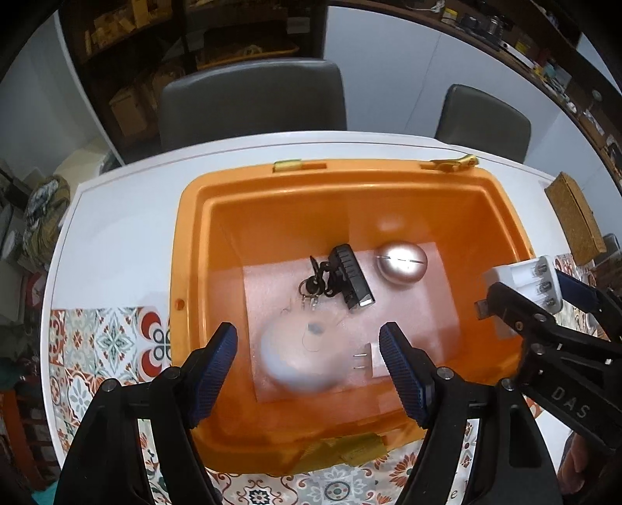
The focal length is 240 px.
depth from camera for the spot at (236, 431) 11.9 cm
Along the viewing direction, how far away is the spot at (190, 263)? 13.2 cm
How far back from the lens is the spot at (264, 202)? 17.4 cm
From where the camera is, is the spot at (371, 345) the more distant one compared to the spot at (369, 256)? No
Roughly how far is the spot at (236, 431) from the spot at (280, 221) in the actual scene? 16.6 cm
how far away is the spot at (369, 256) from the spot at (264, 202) 15.7 cm
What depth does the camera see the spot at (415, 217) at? 22.8 cm
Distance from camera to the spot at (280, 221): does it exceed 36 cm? No
